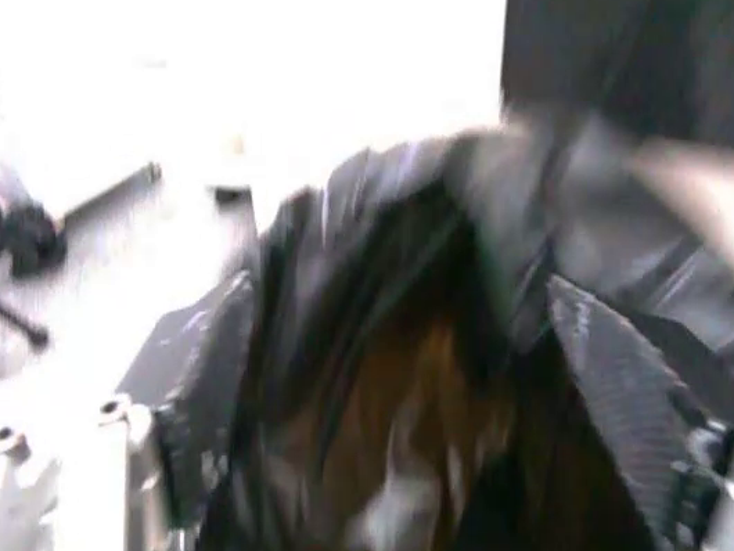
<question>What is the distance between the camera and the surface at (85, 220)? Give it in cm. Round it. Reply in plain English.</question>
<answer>From the viewpoint of this photo, the surface at (85, 220) is 112cm away.</answer>
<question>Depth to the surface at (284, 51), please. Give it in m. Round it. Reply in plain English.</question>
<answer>In camera coordinates, the surface at (284, 51) has a depth of 0.57m.</answer>
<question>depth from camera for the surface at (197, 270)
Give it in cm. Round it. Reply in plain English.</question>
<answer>Measured from the camera, the surface at (197, 270) is 100cm away.</answer>
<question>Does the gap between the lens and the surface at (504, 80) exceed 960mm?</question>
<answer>No.</answer>
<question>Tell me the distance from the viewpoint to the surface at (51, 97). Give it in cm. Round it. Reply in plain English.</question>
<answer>The distance from the camera to the surface at (51, 97) is 97cm.</answer>
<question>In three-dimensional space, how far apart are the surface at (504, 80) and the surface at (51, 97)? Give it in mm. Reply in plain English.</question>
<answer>The 3D distance between the surface at (504, 80) and the surface at (51, 97) comes to 1016mm.</answer>
